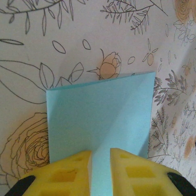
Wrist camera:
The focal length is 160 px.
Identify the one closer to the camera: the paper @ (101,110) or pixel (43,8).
Pixel (43,8) is nearer the lens.
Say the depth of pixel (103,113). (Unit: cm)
I'd say 9.6 cm.
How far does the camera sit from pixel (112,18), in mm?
Estimated at 88 mm.
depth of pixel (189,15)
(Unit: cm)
Its depth is about 16.2 cm.
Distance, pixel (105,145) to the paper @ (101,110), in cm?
Estimated: 2.5 cm.
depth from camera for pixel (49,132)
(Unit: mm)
It's about 73 mm away.
